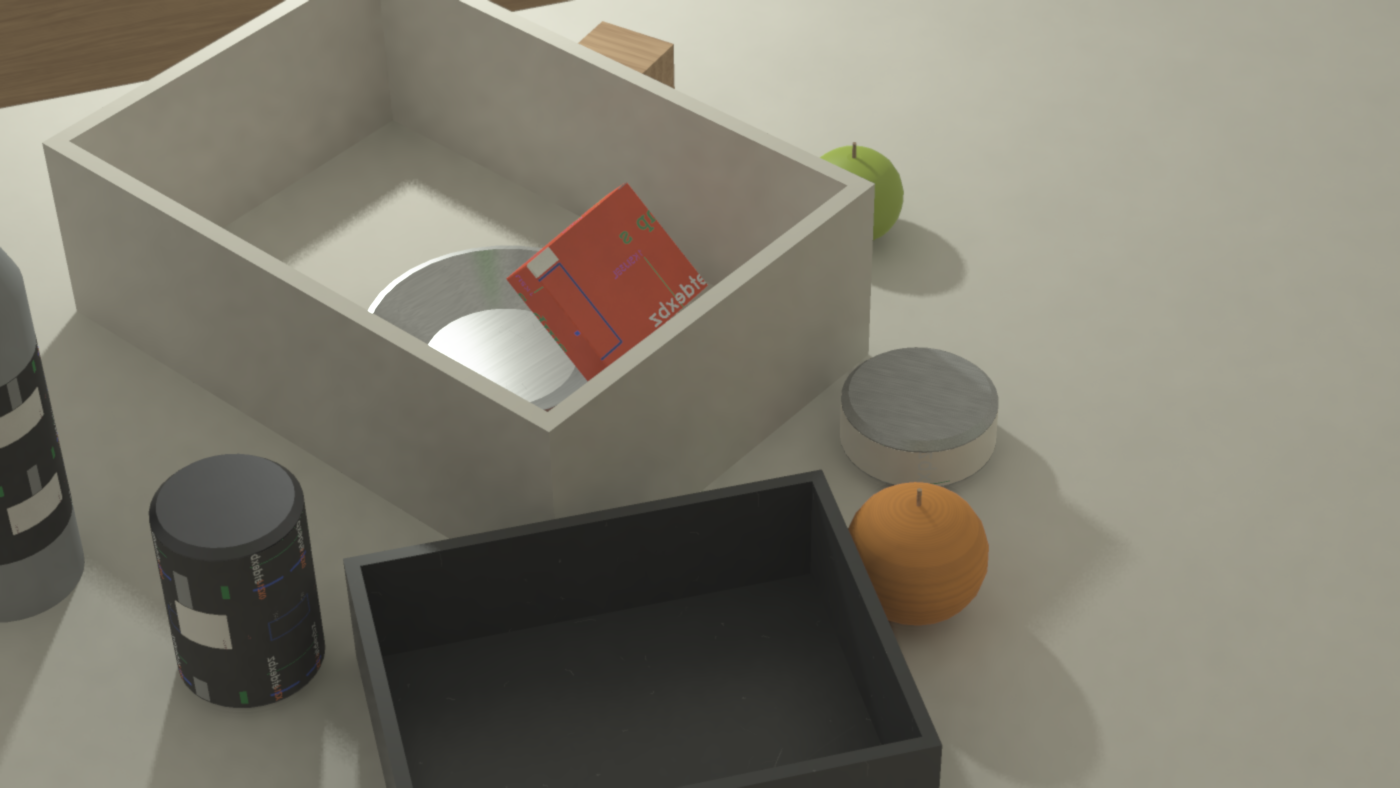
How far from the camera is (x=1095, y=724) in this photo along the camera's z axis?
1352 mm

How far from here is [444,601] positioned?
137.5cm

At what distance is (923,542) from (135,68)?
6.352ft

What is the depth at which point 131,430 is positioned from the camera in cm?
152.5

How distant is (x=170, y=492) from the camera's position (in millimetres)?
1324

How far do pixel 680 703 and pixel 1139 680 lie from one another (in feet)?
0.751

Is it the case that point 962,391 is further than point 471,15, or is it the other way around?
point 471,15

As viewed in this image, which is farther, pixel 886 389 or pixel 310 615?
pixel 886 389

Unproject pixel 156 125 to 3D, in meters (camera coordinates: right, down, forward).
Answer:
(-0.310, -0.153, 1.577)

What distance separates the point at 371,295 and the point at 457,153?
5.73 inches

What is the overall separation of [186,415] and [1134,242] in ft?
1.849

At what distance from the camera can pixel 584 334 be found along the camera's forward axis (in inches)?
58.56

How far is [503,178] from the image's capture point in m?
1.693

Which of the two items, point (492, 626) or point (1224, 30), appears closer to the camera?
point (492, 626)

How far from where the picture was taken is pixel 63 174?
1.529m

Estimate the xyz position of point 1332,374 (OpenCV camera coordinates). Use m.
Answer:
(0.355, -0.011, 1.548)

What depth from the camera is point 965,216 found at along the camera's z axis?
1663 mm
